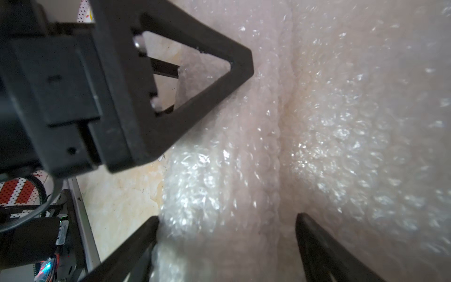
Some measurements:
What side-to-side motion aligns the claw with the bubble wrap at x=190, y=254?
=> 0.020 meters left
